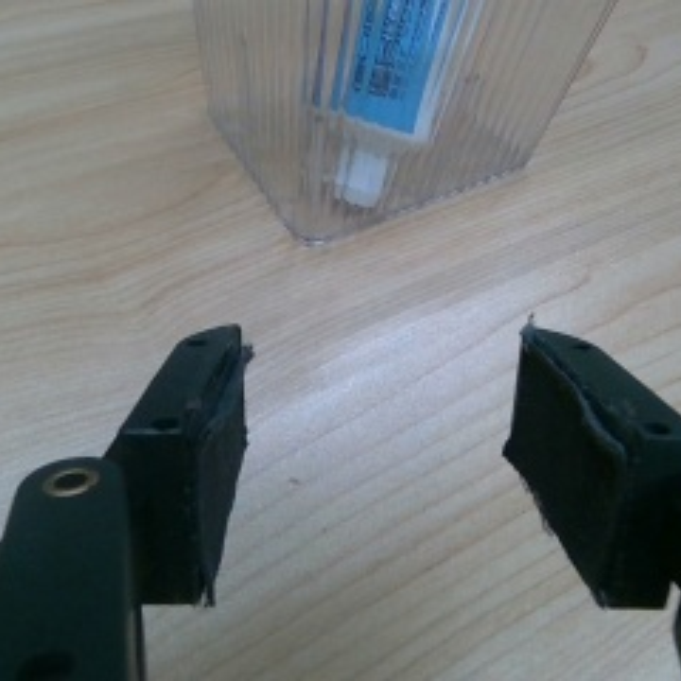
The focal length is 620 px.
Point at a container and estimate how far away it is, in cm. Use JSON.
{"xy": [384, 97], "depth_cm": 16.0}
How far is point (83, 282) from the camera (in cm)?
18.6
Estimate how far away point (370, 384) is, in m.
0.18
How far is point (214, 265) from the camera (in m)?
0.19
